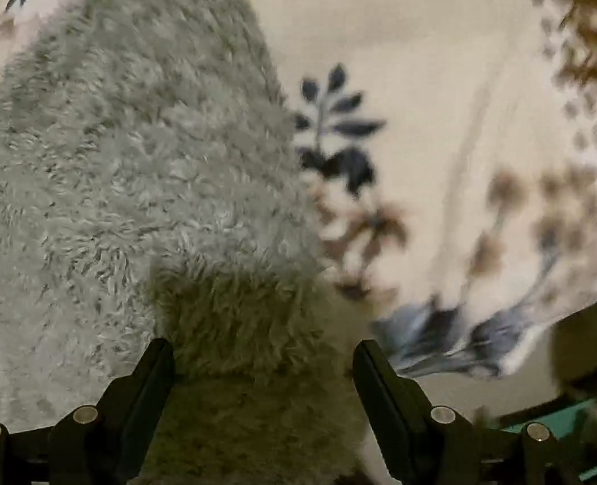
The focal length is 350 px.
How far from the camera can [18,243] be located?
0.349 feet

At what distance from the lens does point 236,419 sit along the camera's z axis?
0.103 meters

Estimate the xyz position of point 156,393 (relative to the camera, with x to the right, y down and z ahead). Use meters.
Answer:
(-0.039, 0.042, 0.086)

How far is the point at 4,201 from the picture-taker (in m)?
0.106

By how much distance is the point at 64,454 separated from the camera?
49 mm

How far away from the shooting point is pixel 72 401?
111mm

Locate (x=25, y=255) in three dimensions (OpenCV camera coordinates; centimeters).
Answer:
(-10.6, 0.4, 10.7)

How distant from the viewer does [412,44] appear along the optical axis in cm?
8.2

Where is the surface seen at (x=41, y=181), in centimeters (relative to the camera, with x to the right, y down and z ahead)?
(-9.4, -2.4, 10.3)

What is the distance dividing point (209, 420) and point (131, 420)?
39 millimetres

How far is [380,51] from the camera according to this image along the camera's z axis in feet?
0.274

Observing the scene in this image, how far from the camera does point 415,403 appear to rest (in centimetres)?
7.7

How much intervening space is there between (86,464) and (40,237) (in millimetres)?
92

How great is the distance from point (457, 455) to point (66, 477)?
0.076 metres

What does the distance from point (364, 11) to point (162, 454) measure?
0.511 ft

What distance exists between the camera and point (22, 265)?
0.107 metres
